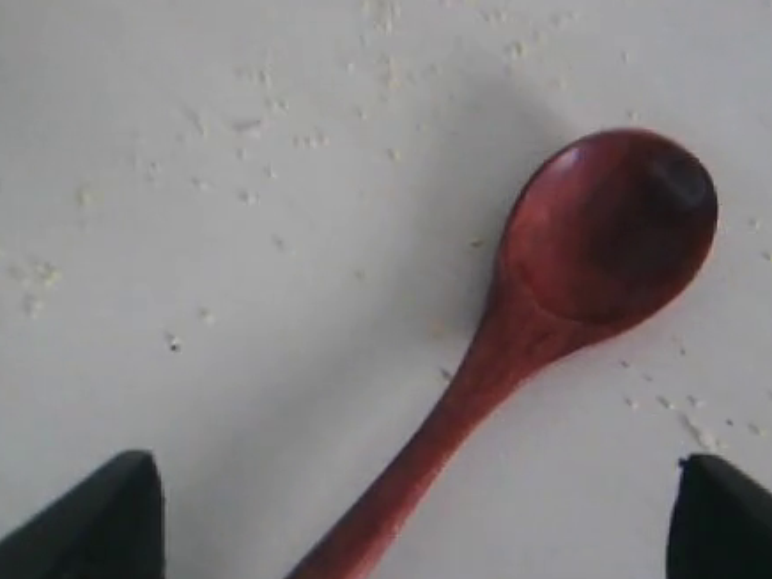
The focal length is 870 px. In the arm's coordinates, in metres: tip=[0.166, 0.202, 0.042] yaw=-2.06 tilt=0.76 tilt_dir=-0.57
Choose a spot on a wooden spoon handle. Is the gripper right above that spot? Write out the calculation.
Wooden spoon handle: at (367, 533)
Spot straight below the gripper: (395, 552)
Offset right in the picture ≈ -0.005 m
Offset up in the picture ≈ 0.003 m
Picture right, in the arm's axes = (cos(yaw), sin(yaw)) = (cos(-2.06), sin(-2.06)) = (-0.470, -0.883)
Picture up, in the arm's axes = (-sin(yaw), cos(yaw)) = (0.883, -0.470)
Move = offset right × picture right + offset up × picture up = -0.005 × (-0.470, -0.883) + 0.003 × (0.883, -0.470) = (0.005, 0.003) m
Target = tip + move = (0.166, 0.202) + (0.005, 0.003) = (0.171, 0.205) m
Distance to move = √(0.005² + 0.003²) = 0.006 m
Lined up (within 0.02 m)? 0.006 < 0.02, so yes
